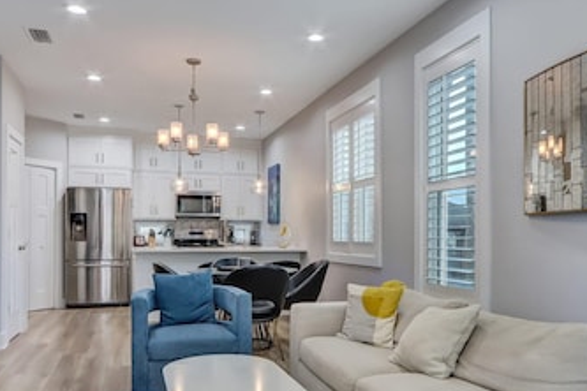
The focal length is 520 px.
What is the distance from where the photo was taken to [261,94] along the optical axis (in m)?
6.30

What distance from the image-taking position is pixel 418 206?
13.1 ft

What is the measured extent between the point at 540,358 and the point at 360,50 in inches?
131

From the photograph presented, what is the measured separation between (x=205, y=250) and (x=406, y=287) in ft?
10.7

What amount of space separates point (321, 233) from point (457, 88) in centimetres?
287

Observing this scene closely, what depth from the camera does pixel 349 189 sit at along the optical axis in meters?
5.39

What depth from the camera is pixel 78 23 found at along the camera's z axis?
4205mm

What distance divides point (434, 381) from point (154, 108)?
18.2ft

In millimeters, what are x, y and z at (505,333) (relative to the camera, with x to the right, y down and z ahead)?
(1030, 674, 2485)

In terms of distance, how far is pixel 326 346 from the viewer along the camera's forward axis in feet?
11.0

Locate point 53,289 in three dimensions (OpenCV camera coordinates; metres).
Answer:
(-3.62, 1.44, 7.90)

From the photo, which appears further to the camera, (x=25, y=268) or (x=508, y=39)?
(x=25, y=268)

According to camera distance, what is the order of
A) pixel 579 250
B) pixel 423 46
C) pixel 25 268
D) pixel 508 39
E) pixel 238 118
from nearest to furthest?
pixel 579 250, pixel 508 39, pixel 423 46, pixel 25 268, pixel 238 118

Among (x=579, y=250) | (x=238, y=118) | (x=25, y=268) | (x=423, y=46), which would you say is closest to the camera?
(x=579, y=250)

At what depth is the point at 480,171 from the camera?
3.31m

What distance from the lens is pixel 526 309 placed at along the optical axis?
292 centimetres

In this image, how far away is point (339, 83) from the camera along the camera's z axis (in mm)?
5762

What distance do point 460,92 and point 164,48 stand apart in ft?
8.66

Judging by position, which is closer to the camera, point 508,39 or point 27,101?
point 508,39

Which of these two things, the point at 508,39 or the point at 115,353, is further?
the point at 115,353

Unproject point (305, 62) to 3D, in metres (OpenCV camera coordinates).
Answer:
(0.13, -1.29, 5.15)

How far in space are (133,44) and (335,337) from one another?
10.0 feet

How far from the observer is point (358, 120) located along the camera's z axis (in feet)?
17.2
